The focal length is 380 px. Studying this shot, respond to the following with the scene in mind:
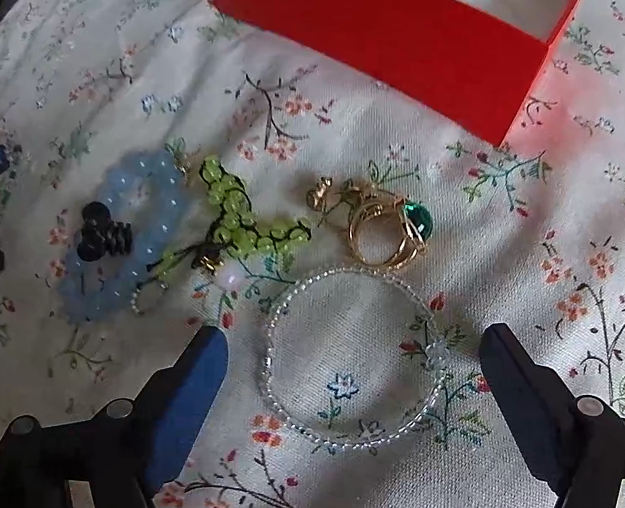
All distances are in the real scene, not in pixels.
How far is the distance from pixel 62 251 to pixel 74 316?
32mm

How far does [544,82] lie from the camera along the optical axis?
15.0 centimetres

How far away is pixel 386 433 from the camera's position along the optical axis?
0.362 feet

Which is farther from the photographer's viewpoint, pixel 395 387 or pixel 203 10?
pixel 203 10

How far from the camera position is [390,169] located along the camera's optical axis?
0.465ft

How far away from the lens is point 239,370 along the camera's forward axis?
0.411 ft

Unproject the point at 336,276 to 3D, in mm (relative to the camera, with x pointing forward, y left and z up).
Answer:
(134, -8, -8)

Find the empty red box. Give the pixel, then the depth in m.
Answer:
[391,40], 0.131 m

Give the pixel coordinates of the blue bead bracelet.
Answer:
[156,238]

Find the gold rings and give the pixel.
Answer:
(385,226)

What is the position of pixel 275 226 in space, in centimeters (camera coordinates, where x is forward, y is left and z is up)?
(13.7, 1.3, 1.0)

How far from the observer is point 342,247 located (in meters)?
0.137

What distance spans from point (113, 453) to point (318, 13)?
170 millimetres

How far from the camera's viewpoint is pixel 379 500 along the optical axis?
0.100 metres

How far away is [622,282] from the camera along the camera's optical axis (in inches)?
4.26

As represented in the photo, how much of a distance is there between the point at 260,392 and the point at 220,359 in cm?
2.0

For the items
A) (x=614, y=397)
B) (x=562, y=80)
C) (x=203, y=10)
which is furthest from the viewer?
(x=203, y=10)

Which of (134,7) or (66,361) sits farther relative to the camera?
(134,7)

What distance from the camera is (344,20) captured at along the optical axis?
13.7cm
